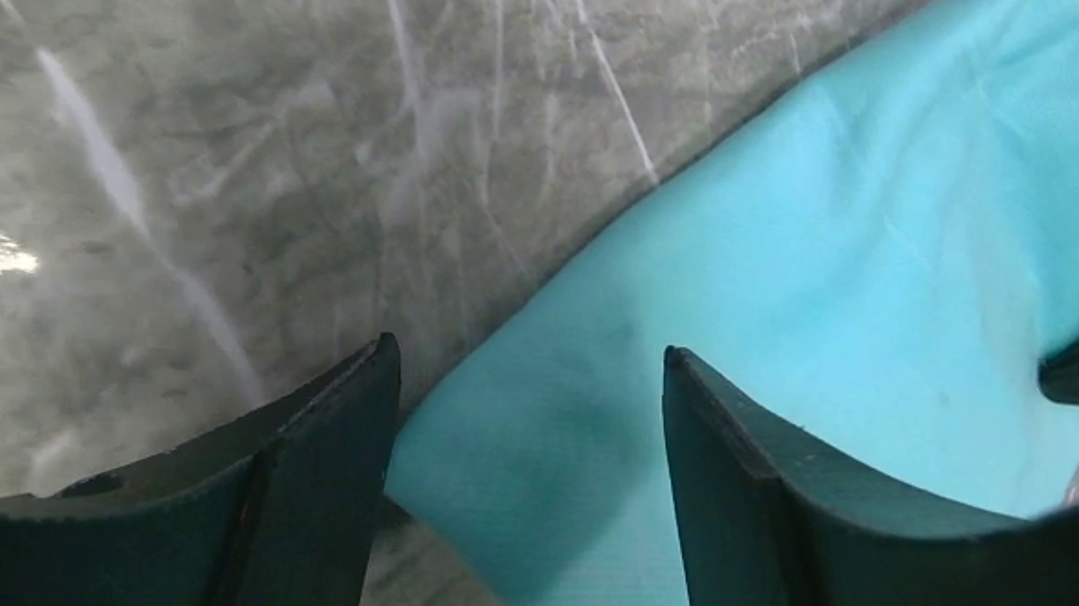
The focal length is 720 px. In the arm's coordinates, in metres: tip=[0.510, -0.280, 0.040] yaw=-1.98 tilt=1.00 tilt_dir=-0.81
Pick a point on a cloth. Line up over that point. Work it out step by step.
Cloth: at (877, 256)
Going straight down, the gripper lands at: (518, 357)
Offset right in the image ≈ 0.109 m
Offset up in the image ≈ 0.025 m
Image right, in the arm's axes = (cos(yaw), sin(yaw)) = (cos(-1.98), sin(-1.98)) = (-0.398, -0.917)
Image up, in the arm's axes = (-sin(yaw), cos(yaw)) = (0.917, -0.398)
Move = offset right × image right + offset up × image up = 0.109 × (-0.398, -0.917) + 0.025 × (0.917, -0.398) = (-0.020, -0.110) m
Target = tip + move = (0.510, -0.280) + (-0.020, -0.110) = (0.490, -0.390) m
Distance to move = √((-0.020)² + (-0.110)²) = 0.112 m
Lined up to begin with (within 0.02 m)? 0.112 ≥ 0.02, so no
